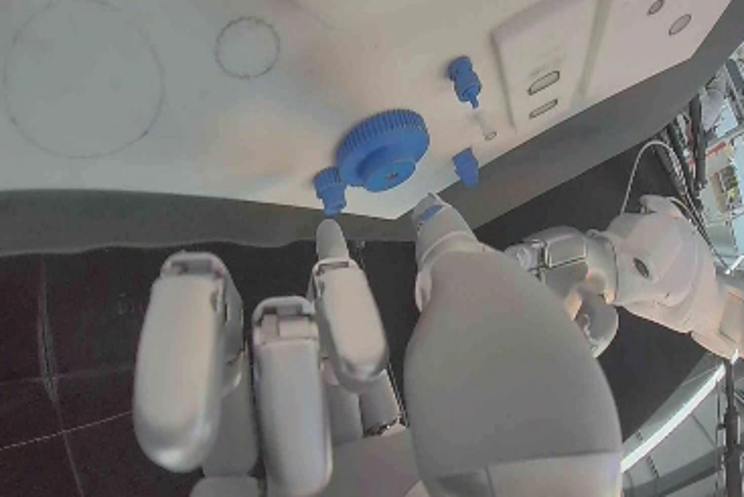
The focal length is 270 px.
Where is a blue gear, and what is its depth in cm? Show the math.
Pixel: (382, 151)
Edges: (339, 173), (426, 129)
Size in the image = √((426 − 339)² + (173 − 129)²) = 97 px
True size ≈ 5.6 cm
Depth = focal length × true size ÷ size in the image = 270 × 5.6 ÷ 97 = 15.6 cm
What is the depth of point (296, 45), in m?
0.08
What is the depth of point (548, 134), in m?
0.26
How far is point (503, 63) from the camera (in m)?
0.12
